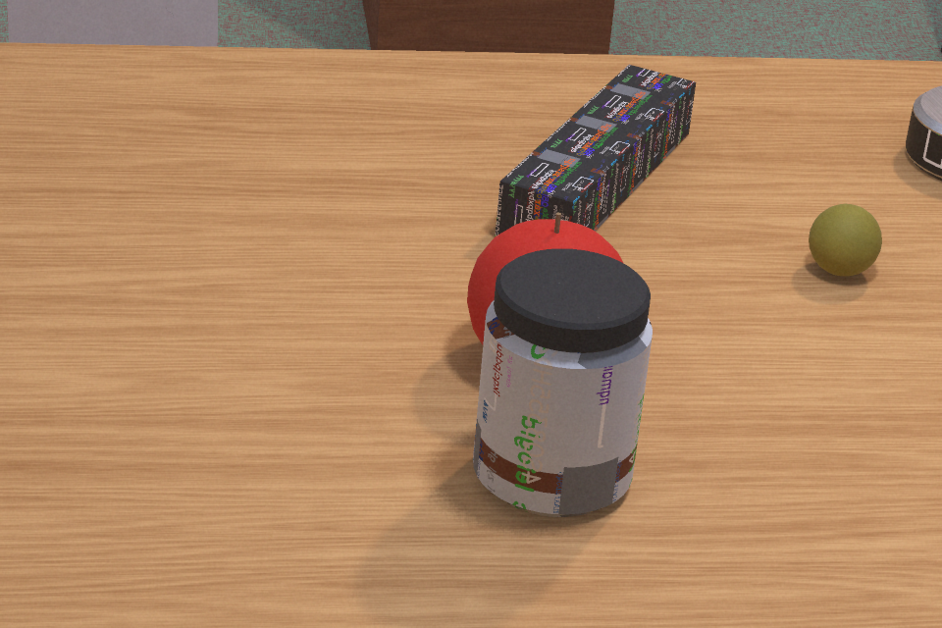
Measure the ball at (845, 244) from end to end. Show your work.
Actual span ≈ 3.9 cm
Edges: (845, 204), (845, 276)
Span in pixels = 276 - 204 = 72 px
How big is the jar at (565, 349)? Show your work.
Actual span ≈ 12.1 cm
Edges: (545, 516), (578, 249)
Span in pixels = √((578 - 545)² + (516 - 249)²) = 269 px
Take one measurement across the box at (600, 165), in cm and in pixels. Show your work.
Actual span ≈ 5.6 cm
Edges: (563, 124), (628, 196)
Span in pixels = √((628 - 563)² + (196 - 124)²) = 97 px
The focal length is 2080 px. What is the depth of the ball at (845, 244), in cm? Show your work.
Depth = focal length × actual span / span in pixels = 2080 × 3.9 / 72 = 112.7 cm
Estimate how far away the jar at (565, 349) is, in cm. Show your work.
Depth = focal length × actual span / span in pixels = 2080 × 12.1 / 269 = 93.6 cm
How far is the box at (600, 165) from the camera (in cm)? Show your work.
Depth = focal length × actual span / span in pixels = 2080 × 5.6 / 97 = 120.1 cm
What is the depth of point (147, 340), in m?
1.04
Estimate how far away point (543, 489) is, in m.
0.93
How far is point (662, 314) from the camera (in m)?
1.10
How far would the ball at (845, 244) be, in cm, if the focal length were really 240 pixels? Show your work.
Depth = focal length × actual span / span in pixels = 240 × 3.9 / 72 = 13.0 cm
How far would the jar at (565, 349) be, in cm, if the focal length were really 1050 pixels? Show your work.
Depth = focal length × actual span / span in pixels = 1050 × 12.1 / 269 = 47.2 cm
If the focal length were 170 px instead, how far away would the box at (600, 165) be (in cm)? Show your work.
Depth = focal length × actual span / span in pixels = 170 × 5.6 / 97 = 9.8 cm
